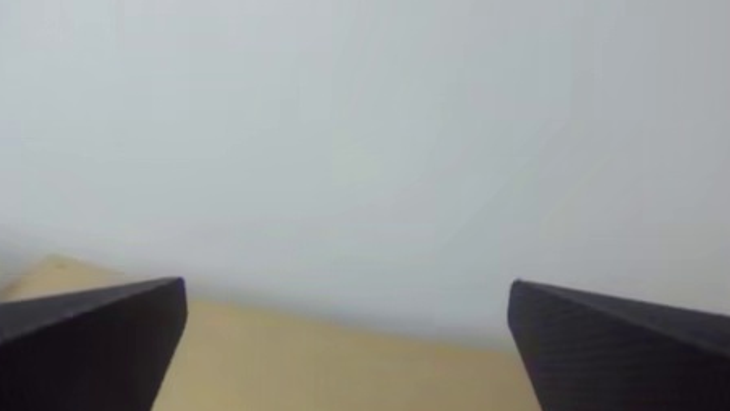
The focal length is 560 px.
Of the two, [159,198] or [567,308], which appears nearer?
[567,308]

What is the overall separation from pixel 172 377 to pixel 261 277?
0.386 metres

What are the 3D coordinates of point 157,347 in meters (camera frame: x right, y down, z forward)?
(-0.037, 0.027, 0.095)

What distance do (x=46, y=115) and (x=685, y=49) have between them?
38.85 inches

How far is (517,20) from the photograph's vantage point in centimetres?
72.8

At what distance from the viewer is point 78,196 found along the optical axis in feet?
2.486

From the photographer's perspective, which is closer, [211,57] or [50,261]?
[50,261]

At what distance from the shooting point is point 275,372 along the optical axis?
0.459 meters

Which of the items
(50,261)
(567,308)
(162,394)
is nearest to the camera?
(567,308)

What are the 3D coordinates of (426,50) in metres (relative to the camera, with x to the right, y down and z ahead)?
(0.084, -0.208, 0.734)

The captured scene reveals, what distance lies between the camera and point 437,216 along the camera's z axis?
2.570 feet

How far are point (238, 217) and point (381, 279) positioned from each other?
0.221m

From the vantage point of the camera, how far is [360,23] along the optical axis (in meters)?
0.723

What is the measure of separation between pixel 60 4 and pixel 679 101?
3.128ft

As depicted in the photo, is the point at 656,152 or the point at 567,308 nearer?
the point at 567,308

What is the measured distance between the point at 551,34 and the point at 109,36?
0.632m

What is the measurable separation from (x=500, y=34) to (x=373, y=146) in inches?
9.34

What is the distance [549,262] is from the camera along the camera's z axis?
80.7cm

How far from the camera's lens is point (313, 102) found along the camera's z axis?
74.3cm

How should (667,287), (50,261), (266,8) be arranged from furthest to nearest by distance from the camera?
(667,287) > (266,8) > (50,261)

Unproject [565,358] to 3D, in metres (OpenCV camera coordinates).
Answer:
(0.035, 0.027, 0.090)

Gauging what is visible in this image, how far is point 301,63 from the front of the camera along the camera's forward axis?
2.401 ft

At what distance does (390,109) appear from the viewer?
0.749 metres
